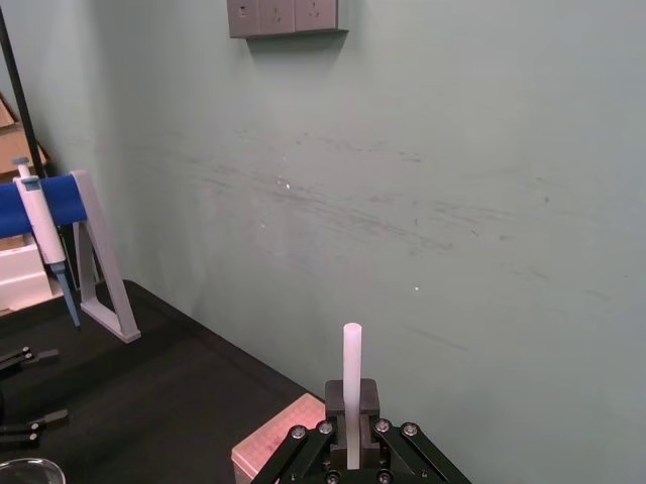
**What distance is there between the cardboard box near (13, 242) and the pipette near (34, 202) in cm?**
130.4

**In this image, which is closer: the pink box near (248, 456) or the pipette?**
pink box

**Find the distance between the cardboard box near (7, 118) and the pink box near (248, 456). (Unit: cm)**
171.1

